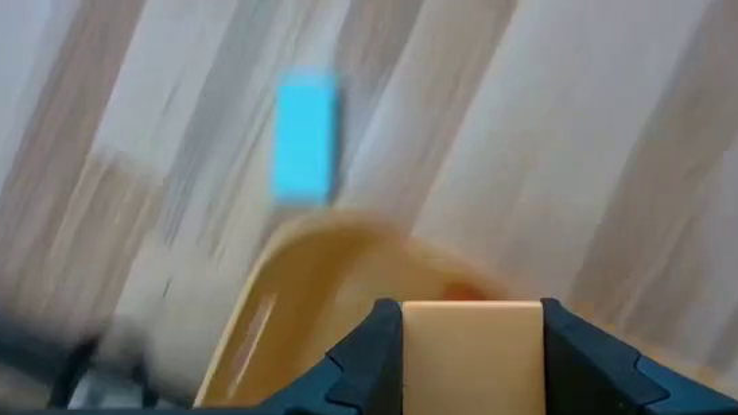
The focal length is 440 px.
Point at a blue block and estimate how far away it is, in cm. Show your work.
Pixel: (305, 136)
Opposite edges: (302, 206), (313, 66)
Apparent span = √((313 − 302)² + (206 − 66)²) = 140 px
True span ≈ 7.3 cm
Distance = focal length × true span ÷ apparent span = 440 × 7.3 ÷ 140 = 22.9 cm
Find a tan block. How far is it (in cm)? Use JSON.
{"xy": [474, 388], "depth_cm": 8.9}
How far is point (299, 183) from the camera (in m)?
0.226
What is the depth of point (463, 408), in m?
0.089
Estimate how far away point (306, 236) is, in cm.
23.6
